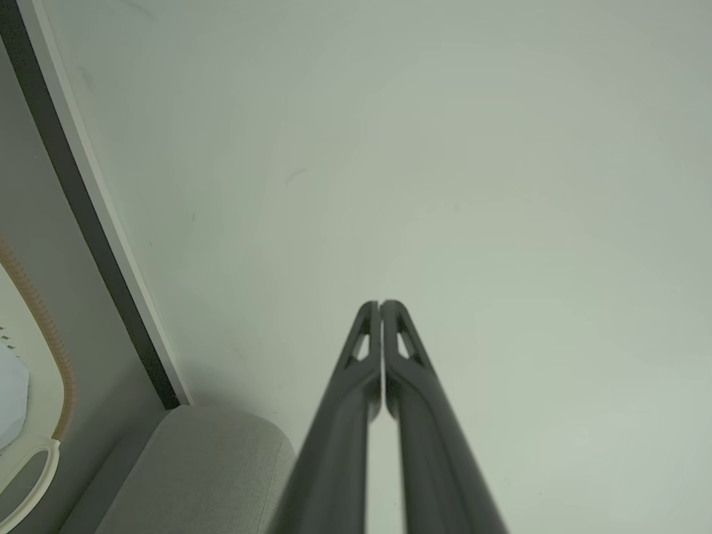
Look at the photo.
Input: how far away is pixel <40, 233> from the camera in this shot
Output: Approximately 549 mm
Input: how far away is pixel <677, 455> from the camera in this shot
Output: Approximately 835 mm
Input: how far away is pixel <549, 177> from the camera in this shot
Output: Approximately 526 mm
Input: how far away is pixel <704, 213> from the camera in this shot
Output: Approximately 530 mm
